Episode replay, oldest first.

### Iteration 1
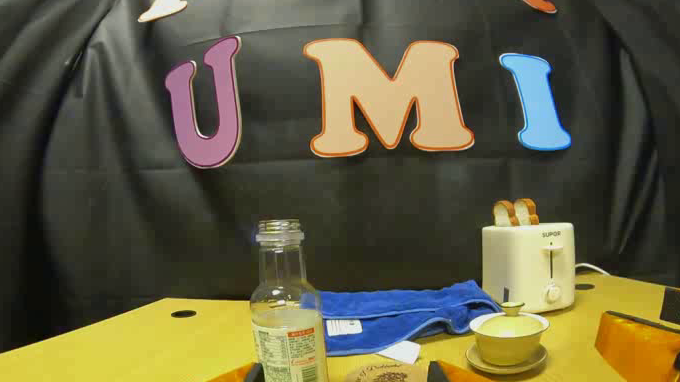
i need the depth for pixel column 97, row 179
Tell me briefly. 68.4 centimetres.
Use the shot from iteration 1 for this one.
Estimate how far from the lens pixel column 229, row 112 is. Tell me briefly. Approximately 67.5 centimetres.
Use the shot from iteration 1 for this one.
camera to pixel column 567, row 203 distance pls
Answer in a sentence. The depth is 62.0 centimetres.

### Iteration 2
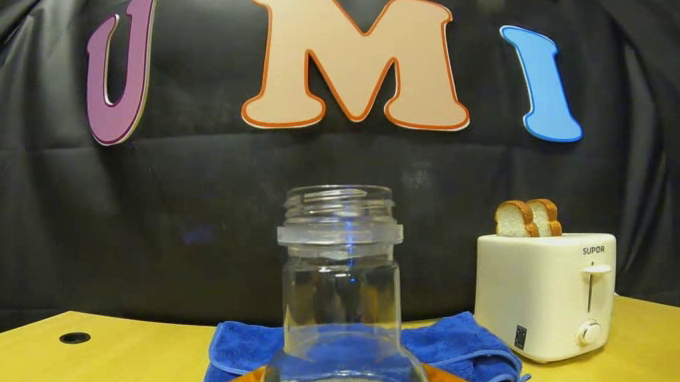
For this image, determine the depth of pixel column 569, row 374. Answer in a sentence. That's 20.9 centimetres.
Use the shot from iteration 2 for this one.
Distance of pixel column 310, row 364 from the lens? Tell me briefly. 8.6 centimetres from the camera.
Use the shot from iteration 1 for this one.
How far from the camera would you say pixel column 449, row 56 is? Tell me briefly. Close to 68.5 centimetres.
